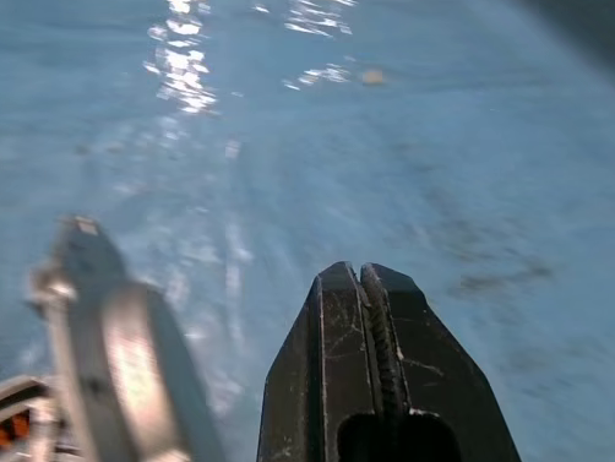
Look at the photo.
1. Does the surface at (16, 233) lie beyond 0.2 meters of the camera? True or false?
True.
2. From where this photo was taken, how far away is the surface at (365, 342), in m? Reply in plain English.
Looks like 0.071 meters.
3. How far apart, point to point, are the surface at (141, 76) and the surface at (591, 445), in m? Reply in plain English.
Approximately 0.343 meters.
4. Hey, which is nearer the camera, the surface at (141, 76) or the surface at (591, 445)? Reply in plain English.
That's the surface at (591, 445).
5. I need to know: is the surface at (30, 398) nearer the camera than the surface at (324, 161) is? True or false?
True.
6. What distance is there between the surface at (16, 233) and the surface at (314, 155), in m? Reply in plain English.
It's about 0.169 meters.
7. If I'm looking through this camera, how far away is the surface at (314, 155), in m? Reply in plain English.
Depth: 0.297 meters.
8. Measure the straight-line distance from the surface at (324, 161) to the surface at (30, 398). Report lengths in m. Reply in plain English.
The distance is about 0.196 meters.
